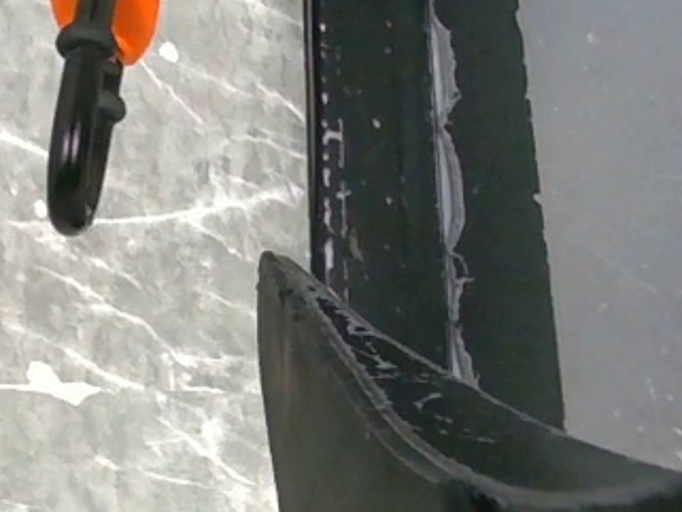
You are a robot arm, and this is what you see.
Q: How far back from the lens is point (164,15) in cm? Format: JSON
A: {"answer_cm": 46.6}
Q: How far is point (164,15) away from point (642,313) in cm? Format: JSON
A: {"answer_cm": 29.0}
Q: please estimate depth for point (504,120)
Answer in cm. Format: JSON
A: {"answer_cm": 51.3}
Q: Tell me the distance from the viewpoint to point (657,296). Answer in cm. Format: JSON
A: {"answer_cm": 52.1}
